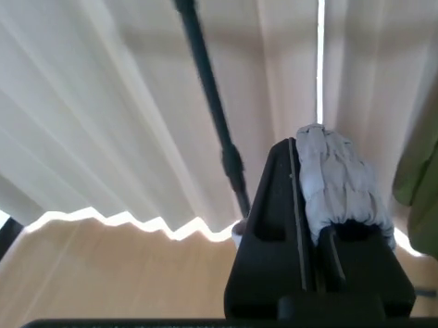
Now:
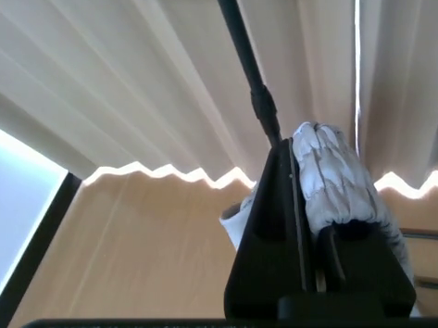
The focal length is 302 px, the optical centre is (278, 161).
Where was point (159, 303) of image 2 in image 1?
out of view
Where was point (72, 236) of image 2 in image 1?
[0, 292]
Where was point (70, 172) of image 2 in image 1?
[12, 218]
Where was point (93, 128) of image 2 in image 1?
[47, 171]
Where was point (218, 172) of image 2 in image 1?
[178, 222]
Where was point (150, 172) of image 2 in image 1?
[104, 220]
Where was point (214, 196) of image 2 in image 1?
[172, 249]
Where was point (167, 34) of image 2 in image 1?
[139, 87]
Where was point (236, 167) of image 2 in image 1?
[198, 217]
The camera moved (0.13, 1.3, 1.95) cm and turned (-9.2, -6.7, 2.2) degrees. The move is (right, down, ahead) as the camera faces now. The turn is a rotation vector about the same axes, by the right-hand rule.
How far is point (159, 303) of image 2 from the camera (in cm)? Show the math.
Same point in image 1: out of view, so can't triangulate
Estimated depth ≈ 120.8 cm
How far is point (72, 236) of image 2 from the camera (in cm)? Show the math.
Same point in image 1: (0, 292)
Lens distortion: small
Corrected for the turn = (0, 292) rotated by (9.2, 6.7, -2.2) degrees = (75, 237)
Disparity in x = 75 - 72 = 3 px, too small to triangulate
Estimated depth ≈ 146.1 cm
